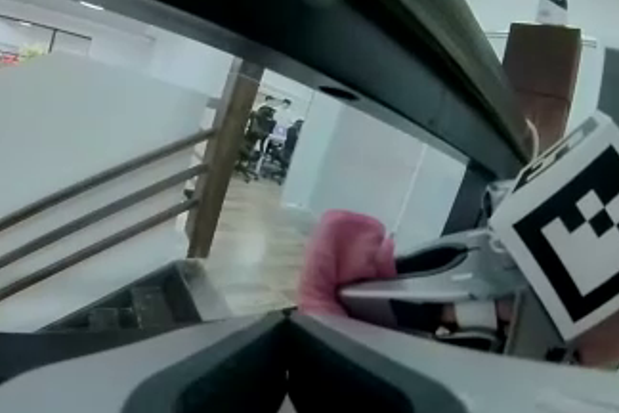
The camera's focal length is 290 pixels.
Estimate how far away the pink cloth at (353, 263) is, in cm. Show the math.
Physical size ≈ 5.8 cm
Edge pixels: (306, 260), (393, 266)
Apparent size = √((393 − 306)² + (266 − 260)²) = 87 px
Distance = focal length × physical size / apparent size = 290 × 5.8 / 87 = 19.3 cm
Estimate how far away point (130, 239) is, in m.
1.363
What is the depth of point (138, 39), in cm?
529.8
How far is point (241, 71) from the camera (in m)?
1.362
